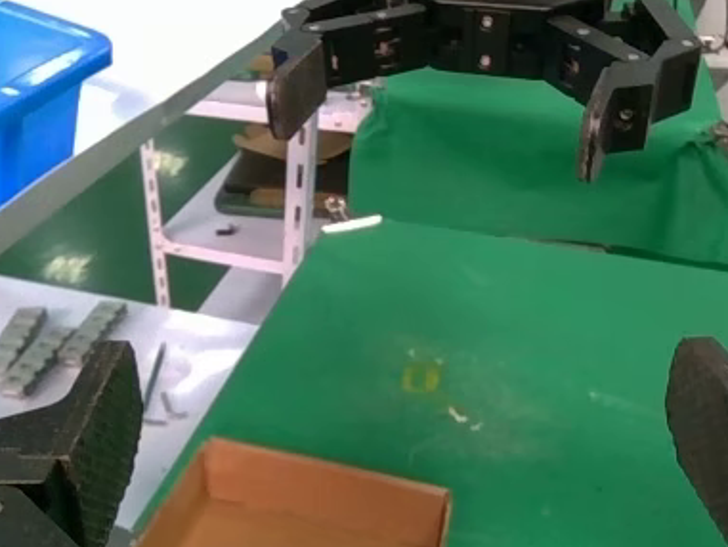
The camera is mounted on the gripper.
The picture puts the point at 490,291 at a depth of 0.9 m.
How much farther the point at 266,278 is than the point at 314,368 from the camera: 1.5 m.
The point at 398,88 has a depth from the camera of 1.5 m.
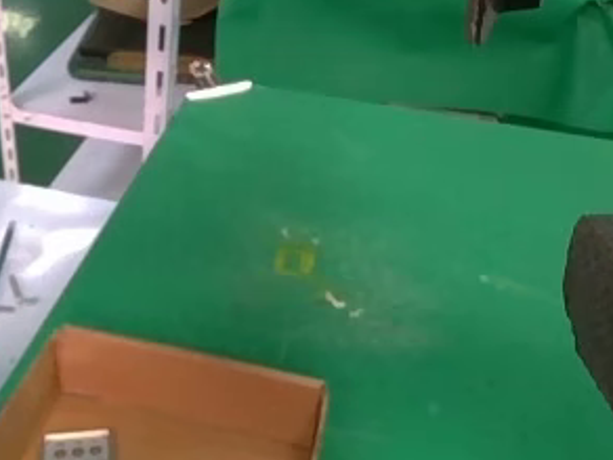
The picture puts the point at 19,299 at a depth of 0.8 m.
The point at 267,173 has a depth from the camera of 0.9 m.
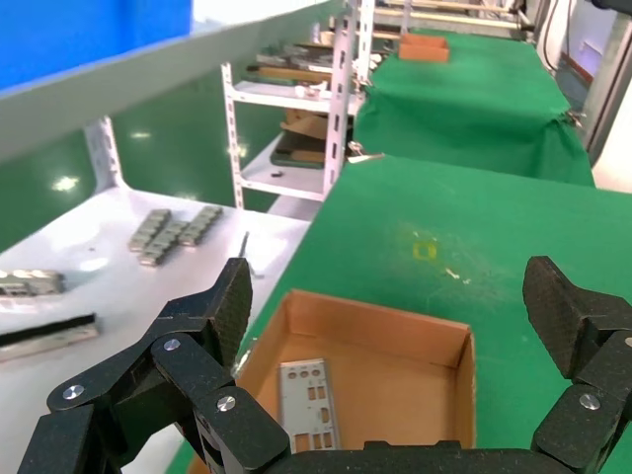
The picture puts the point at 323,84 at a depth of 1.5 m.
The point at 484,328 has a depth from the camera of 0.5 m.
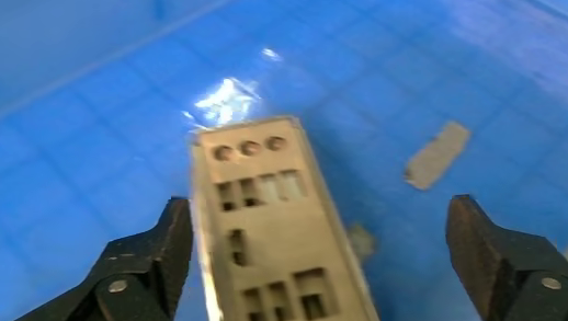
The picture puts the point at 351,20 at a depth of 0.3 m.
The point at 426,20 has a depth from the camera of 0.3 m.
